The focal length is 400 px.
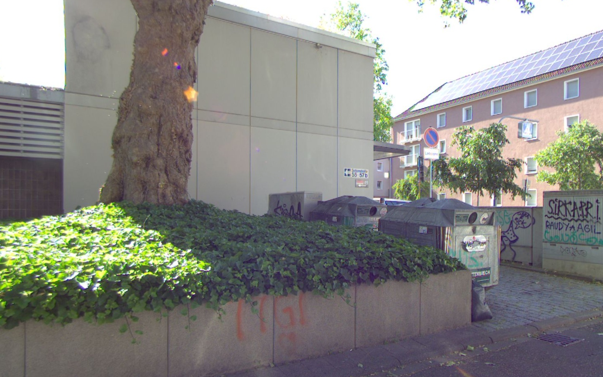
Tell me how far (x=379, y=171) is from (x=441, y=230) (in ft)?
194

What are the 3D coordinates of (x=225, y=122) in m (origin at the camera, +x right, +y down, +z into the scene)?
(-2.31, -1.93, 12.48)

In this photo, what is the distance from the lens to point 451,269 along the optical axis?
5.21 metres

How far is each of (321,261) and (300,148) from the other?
384 inches

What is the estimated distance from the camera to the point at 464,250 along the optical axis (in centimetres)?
617

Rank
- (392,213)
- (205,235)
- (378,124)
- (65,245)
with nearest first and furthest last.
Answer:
(65,245)
(205,235)
(392,213)
(378,124)

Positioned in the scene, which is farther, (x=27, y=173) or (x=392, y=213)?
(x=27, y=173)

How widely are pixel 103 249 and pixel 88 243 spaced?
41cm

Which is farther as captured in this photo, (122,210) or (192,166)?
(192,166)

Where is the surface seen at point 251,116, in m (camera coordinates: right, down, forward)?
(-1.57, -2.17, 12.93)

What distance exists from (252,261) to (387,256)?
5.66 ft

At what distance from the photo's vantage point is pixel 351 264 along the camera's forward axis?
175 inches

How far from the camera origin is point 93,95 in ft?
35.4

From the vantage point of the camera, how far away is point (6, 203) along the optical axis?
10.5 meters

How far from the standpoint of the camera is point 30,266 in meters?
3.20

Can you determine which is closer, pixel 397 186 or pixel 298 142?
pixel 298 142

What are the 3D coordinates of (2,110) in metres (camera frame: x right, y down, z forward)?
(-7.06, -1.77, 9.87)

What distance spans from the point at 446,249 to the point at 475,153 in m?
12.8

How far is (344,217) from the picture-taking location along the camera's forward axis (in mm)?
8102

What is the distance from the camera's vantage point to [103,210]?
6.01 metres

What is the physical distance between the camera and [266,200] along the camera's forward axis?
11147mm

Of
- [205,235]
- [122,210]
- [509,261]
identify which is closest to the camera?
[205,235]

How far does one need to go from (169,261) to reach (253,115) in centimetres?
974
